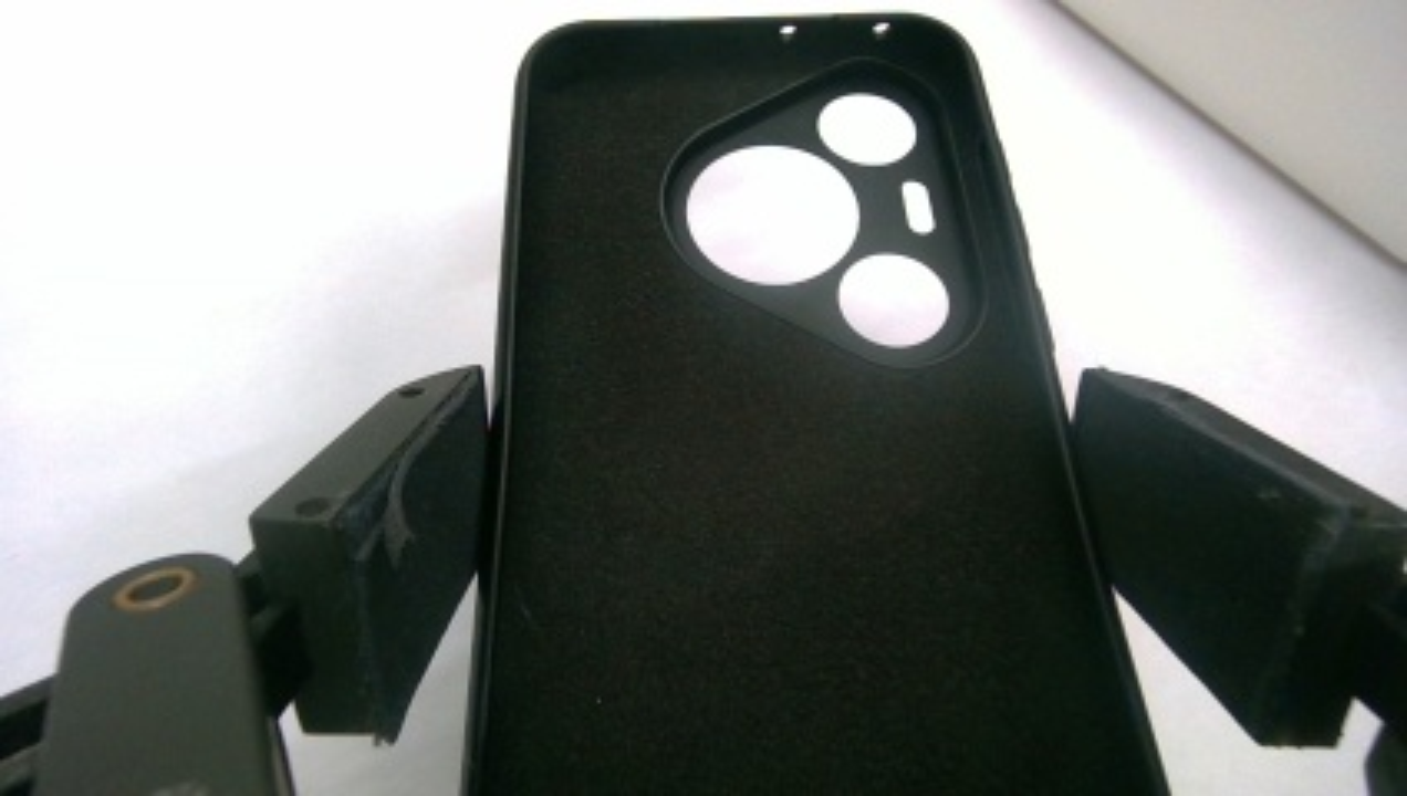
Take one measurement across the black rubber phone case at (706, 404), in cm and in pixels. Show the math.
Actual size ≈ 7.3 cm
Endpoints: (497, 403), (1058, 406)
Apparent size = √((1058 − 497)² + (406 − 403)²) = 561 px
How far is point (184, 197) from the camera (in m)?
0.183
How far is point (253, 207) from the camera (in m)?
0.186
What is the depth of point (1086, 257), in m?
0.231
